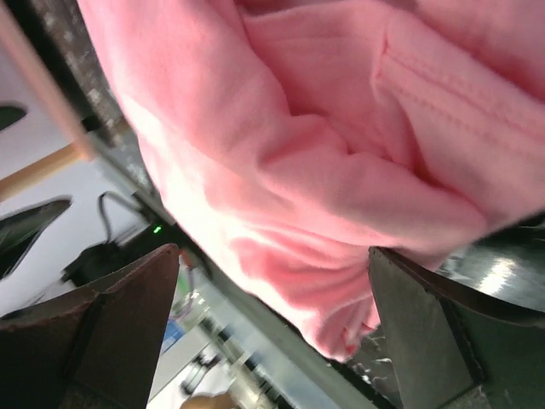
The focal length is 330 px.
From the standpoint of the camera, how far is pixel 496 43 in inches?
2.94

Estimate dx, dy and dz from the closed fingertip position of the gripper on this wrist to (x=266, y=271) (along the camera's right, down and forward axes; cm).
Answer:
(-0.2, 1.1, 0.9)

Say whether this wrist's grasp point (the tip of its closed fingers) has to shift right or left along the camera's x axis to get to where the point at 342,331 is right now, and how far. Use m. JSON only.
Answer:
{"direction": "right", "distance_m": 0.036}

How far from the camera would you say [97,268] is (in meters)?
0.458

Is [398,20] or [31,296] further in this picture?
[31,296]

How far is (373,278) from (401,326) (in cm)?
3.1

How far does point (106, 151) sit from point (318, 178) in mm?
535

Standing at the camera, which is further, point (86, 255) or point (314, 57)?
point (86, 255)

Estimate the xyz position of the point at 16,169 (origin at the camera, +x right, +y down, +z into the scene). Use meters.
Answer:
(-0.480, -0.072, 0.611)

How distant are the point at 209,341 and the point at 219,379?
0.946m

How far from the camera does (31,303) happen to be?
754 mm

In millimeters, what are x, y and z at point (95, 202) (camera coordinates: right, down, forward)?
(-410, -13, 755)

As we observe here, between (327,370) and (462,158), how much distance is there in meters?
0.326

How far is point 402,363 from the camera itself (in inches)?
4.36

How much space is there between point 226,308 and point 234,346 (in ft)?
1.179

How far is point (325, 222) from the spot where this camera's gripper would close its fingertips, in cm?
3.7

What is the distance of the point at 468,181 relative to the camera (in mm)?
95

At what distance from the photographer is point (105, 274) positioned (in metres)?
0.458

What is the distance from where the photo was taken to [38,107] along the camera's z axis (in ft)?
1.938

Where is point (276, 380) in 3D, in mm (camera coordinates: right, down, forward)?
(1, 380, 732)

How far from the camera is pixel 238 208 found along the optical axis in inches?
5.70

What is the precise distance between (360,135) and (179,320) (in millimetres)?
816

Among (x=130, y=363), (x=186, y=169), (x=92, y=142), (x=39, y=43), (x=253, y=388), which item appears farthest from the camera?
(x=253, y=388)

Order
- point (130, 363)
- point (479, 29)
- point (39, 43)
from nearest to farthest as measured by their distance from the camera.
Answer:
point (479, 29) → point (130, 363) → point (39, 43)

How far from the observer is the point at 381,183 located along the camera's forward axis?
106 millimetres

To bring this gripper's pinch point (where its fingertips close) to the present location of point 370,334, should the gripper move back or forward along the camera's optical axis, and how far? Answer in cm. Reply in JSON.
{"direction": "forward", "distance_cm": 7.6}

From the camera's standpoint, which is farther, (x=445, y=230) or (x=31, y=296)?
(x=31, y=296)
